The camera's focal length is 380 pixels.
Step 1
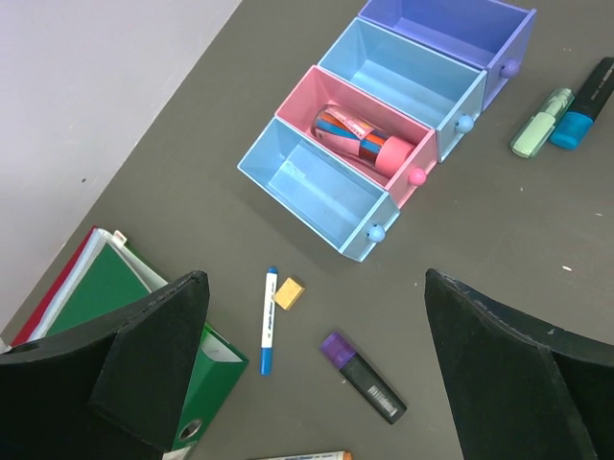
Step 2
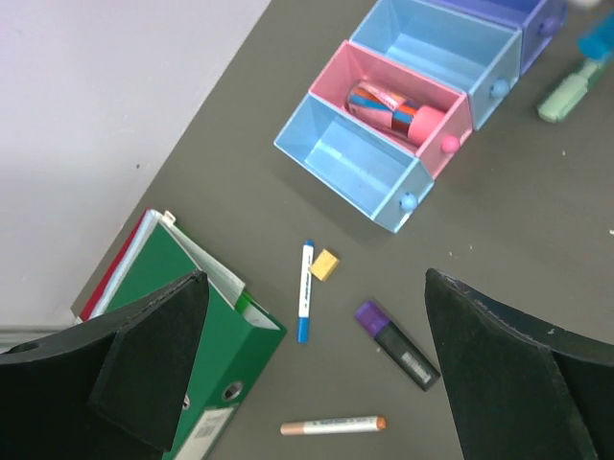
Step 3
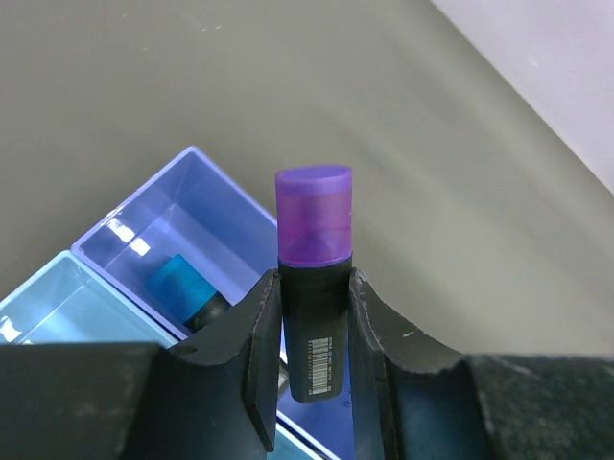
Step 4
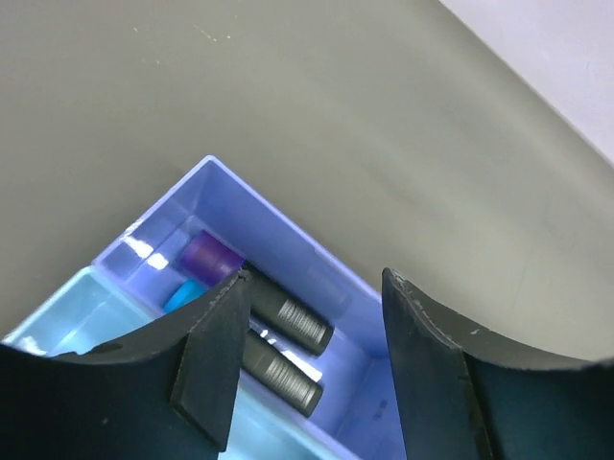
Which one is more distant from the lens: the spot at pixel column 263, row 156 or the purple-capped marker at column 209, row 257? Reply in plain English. Of the spot at pixel column 263, row 156 and the purple-capped marker at column 209, row 257, the one with the larger depth is the spot at pixel column 263, row 156.
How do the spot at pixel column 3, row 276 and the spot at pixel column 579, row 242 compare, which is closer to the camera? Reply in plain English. Depth-wise, of the spot at pixel column 3, row 276 and the spot at pixel column 579, row 242, the nearer is the spot at pixel column 3, row 276.
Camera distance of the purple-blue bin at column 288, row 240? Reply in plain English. In camera coordinates, the purple-blue bin at column 288, row 240 has a depth of 19.9 cm.
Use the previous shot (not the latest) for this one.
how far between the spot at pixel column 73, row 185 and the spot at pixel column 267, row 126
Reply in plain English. As the crow flies, the spot at pixel column 73, row 185 to the spot at pixel column 267, row 126 is 14.0 cm.
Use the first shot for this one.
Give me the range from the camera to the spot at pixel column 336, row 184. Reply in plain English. The spot at pixel column 336, row 184 has a depth from the camera of 45.7 cm.
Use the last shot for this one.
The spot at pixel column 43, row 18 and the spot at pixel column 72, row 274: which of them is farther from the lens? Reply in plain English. Of the two, the spot at pixel column 43, row 18 and the spot at pixel column 72, row 274, the farther is the spot at pixel column 43, row 18.
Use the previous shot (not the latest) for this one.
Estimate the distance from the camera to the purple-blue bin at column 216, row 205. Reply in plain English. The purple-blue bin at column 216, row 205 sits 21.7 cm from the camera.
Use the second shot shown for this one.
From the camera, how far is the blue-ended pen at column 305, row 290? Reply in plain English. Measured from the camera, the blue-ended pen at column 305, row 290 is 45.5 cm away.
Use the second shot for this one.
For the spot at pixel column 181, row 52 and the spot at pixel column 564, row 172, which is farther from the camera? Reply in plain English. Looking at the spot at pixel column 181, row 52 and the spot at pixel column 564, row 172, the one further back is the spot at pixel column 181, row 52.
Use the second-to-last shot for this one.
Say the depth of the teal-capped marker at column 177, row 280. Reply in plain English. The teal-capped marker at column 177, row 280 is at a depth of 21.7 cm.
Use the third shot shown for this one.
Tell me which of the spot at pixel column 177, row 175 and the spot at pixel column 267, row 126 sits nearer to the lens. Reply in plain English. Of the spot at pixel column 177, row 175 and the spot at pixel column 267, row 126, the one in front from the camera's view is the spot at pixel column 177, row 175.
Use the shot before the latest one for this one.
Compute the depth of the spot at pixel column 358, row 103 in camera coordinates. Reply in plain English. The spot at pixel column 358, row 103 sits 33.8 cm from the camera.
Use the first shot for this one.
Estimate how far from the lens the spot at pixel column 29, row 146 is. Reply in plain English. The camera is separated from the spot at pixel column 29, row 146 by 48.5 cm.
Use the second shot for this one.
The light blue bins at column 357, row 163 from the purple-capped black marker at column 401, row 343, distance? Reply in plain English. Going straight from the light blue bins at column 357, row 163 to the purple-capped black marker at column 401, row 343 covers 22.0 cm.
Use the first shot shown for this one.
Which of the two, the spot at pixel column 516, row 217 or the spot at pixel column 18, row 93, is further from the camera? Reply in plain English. From the camera's viewpoint, the farther of the spot at pixel column 516, row 217 and the spot at pixel column 18, row 93 is the spot at pixel column 18, row 93.
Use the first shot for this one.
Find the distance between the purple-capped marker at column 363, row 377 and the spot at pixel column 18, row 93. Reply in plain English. Going straight from the purple-capped marker at column 363, row 377 to the spot at pixel column 18, row 93 covers 51.9 cm.
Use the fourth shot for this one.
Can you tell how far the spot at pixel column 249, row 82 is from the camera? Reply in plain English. Looking through the camera, the spot at pixel column 249, row 82 is about 28.8 cm away.
